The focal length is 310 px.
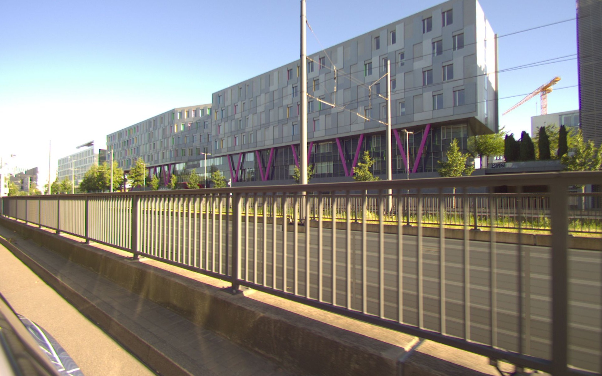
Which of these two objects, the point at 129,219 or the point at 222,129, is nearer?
the point at 129,219

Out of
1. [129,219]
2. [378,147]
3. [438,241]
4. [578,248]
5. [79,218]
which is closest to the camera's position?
[129,219]

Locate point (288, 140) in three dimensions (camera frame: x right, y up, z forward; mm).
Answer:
(-1579, 9115, 62774)

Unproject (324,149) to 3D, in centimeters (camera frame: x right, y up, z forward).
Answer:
(547, 709, 6049)

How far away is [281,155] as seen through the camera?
216 ft

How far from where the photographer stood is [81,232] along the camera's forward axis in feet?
22.3

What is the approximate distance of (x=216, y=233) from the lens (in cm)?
1669

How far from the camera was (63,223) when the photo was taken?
25.1ft

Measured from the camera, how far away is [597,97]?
3338cm

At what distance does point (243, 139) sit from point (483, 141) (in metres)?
49.9

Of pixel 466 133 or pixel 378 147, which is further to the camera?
pixel 378 147

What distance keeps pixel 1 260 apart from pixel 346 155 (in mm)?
50796

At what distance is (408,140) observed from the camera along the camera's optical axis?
52.7 meters

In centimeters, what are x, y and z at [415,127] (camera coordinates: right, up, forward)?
(1779, 869, 4676)

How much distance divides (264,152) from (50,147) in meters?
37.0

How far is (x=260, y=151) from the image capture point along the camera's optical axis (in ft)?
224

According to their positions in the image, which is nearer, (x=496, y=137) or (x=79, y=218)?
(x=79, y=218)

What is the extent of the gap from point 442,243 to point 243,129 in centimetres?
6692

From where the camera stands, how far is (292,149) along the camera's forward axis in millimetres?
62545

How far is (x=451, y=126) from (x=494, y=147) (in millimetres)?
19508

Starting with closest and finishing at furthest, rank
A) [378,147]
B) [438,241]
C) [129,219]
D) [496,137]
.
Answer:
1. [129,219]
2. [438,241]
3. [378,147]
4. [496,137]

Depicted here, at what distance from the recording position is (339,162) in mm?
56583

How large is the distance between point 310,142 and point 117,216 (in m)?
54.8
